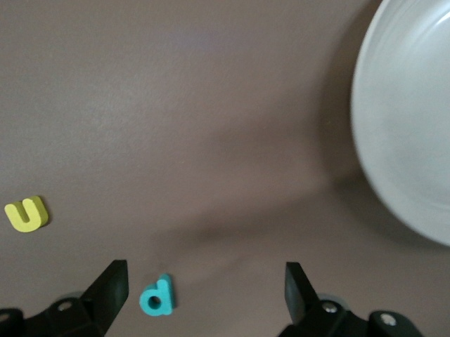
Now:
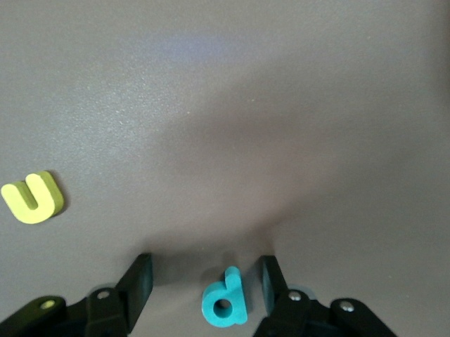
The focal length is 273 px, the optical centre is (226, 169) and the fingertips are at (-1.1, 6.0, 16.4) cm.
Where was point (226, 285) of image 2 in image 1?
[157, 286]
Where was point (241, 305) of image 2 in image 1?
[168, 300]
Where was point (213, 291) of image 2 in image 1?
[148, 290]
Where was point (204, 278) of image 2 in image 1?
[144, 280]
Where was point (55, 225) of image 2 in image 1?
[41, 233]
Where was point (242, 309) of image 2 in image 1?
[168, 304]
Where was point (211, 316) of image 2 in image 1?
[146, 308]
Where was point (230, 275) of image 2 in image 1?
[161, 280]
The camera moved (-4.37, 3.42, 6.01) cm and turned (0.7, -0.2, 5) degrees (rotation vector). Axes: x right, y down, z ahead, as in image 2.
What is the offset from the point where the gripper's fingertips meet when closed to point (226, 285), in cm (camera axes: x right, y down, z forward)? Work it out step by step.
Same point in image 1: (157, 286)
Lens distortion: small
With the camera's turn undone = (157, 286) rotated by (-0.7, 0.2, -5) degrees = (168, 295)
Disparity in x = 168 - 226 = -58 px
Pixels from centre = 168 - 226 = -58 px
Depth = (focal length · move right - pixels from centre · move ahead) / disparity = (273 · (-4.37) - (-58) · 6.01) / (-58) = (-1193.01 - (-348.58)) / (-58) = -844.43 / (-58) = 14.6 cm
Right of the camera = (x - centre x) · depth / focal length = (226 - 226) · 14.6 / 273 = 0.0 cm
Down from the camera = (y - centre y) · depth / focal length = (285 - 169) · 14.6 / 273 = 6.2 cm
From the fingertips = (right, down, depth) - fingertips = (0.0, 6.2, 14.6) - (-1.1, 6.0, 16.4) = (1.1, 0.2, -1.8) cm
Would closing now pinch that exact spot? yes
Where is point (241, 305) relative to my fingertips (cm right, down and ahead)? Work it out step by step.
Same point in image 1: (168, 300)
Lens distortion: small
With the camera's turn undone = (168, 300) rotated by (-0.7, 0.2, -5) degrees = (180, 309)
Disparity in x = 180 - 241 = -61 px
Pixels from centre = 180 - 226 = -46 px
Depth = (focal length · move right - pixels from centre · move ahead) / disparity = (273 · (-4.37) - (-46) · 6.01) / (-61) = (-1193.01 - (-276.46)) / (-61) = -916.55 / (-61) = 15.0 cm
Right of the camera = (x - centre x) · depth / focal length = (241 - 226) · 15.0 / 273 = 0.8 cm
Down from the camera = (y - centre y) · depth / focal length = (305 - 169) · 15.0 / 273 = 7.5 cm
From the fingertips = (right, down, depth) - fingertips = (0.8, 7.5, 15.0) - (-1.1, 6.0, 16.4) = (1.9, 1.5, -1.4) cm
Would closing now pinch that exact spot? maybe
